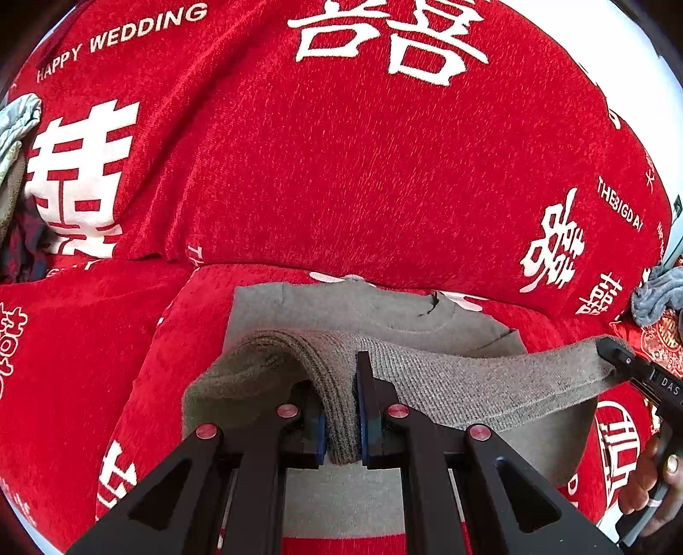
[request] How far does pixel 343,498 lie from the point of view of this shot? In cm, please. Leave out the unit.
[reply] 17.5
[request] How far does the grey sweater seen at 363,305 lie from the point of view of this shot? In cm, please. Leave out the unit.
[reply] 35.2
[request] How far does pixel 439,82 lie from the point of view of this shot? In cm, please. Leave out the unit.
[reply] 22.4
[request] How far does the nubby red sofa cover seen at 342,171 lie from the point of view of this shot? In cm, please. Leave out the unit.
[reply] 27.7
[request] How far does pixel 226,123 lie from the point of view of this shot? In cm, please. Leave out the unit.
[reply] 25.2
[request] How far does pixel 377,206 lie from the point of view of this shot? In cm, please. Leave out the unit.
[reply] 30.0
